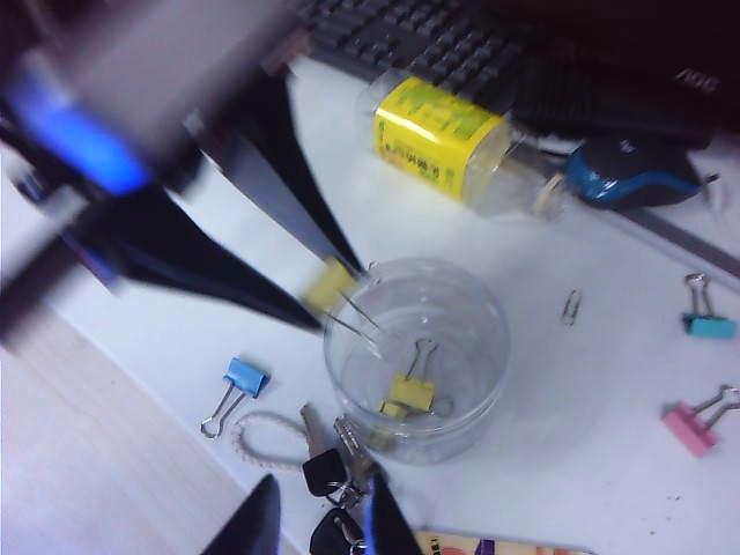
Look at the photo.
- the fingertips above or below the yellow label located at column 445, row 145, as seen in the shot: below
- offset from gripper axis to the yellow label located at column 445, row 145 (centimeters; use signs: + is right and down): (+5.1, +3.2)
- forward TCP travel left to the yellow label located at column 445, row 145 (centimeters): 29.7
